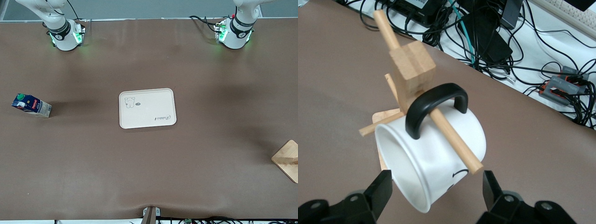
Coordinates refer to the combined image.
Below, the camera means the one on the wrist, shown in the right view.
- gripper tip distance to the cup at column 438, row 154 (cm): 3.0
